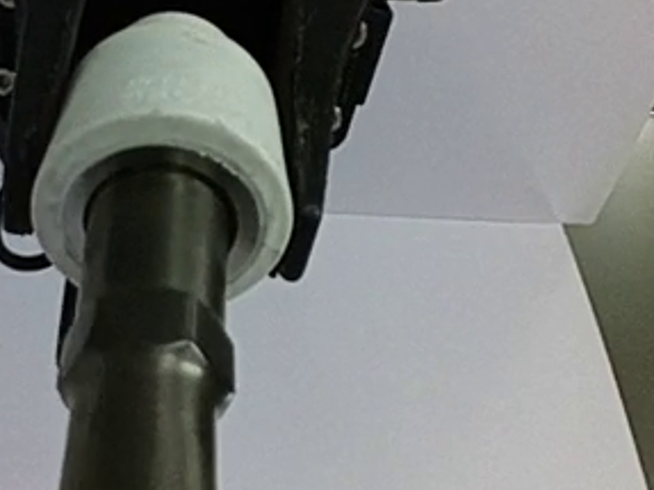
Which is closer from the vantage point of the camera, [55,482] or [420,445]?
[55,482]

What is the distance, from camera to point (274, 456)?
2.436 ft

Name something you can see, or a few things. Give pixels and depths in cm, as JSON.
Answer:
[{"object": "faucet", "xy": [133, 463], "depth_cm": 7.1}, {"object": "fitting", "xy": [169, 147], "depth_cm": 10.2}]

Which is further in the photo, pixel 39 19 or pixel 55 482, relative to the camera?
pixel 55 482

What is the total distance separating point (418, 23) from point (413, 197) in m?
0.25

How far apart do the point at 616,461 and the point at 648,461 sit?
5.0 centimetres

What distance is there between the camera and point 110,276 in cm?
9.0

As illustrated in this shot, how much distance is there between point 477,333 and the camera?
0.88 metres

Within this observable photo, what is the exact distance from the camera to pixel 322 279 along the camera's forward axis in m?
0.90

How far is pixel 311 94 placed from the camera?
12.9 centimetres

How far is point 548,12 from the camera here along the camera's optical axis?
768 millimetres

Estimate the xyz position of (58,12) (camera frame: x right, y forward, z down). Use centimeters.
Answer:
(-4.4, 12.0, -3.8)

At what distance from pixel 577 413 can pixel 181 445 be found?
2.725 feet

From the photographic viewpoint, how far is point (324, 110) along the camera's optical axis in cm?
12.9

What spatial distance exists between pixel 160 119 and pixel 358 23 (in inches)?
2.15

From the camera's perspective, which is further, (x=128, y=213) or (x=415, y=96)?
(x=415, y=96)

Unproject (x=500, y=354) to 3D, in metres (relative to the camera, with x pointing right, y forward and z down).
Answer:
(0.195, 0.871, 0.125)

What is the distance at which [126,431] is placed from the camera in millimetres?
73
